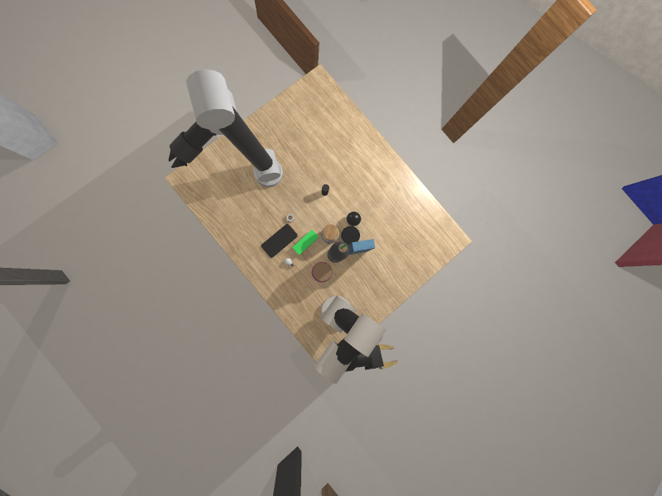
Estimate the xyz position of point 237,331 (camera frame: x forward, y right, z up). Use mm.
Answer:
(2265, -662, -592)

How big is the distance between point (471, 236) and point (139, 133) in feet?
8.53

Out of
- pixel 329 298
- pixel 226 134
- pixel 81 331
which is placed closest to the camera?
pixel 226 134

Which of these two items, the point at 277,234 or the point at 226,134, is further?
the point at 277,234

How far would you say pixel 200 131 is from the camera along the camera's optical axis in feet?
3.42

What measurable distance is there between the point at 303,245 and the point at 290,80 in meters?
1.67

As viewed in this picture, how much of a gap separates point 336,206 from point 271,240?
34.1 cm

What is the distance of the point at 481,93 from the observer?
2004 mm

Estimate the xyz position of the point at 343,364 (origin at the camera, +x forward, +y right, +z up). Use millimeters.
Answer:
(1134, 45, -413)

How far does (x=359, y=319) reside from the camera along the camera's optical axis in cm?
111.9

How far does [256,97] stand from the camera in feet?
8.05

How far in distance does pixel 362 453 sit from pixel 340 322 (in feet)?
5.12

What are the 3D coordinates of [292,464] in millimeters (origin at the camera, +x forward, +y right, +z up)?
(2038, -244, -1374)

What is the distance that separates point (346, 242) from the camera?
1449 mm

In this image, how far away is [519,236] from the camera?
2503mm

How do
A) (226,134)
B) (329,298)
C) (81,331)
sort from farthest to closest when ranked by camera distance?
1. (81,331)
2. (329,298)
3. (226,134)

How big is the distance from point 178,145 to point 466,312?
2.19 metres

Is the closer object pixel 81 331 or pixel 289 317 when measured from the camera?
pixel 289 317

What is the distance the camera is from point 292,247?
4.709ft

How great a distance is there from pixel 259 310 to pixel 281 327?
20.2 cm

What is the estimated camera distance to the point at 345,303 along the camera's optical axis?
1269 millimetres

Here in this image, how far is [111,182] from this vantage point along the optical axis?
2.30 meters
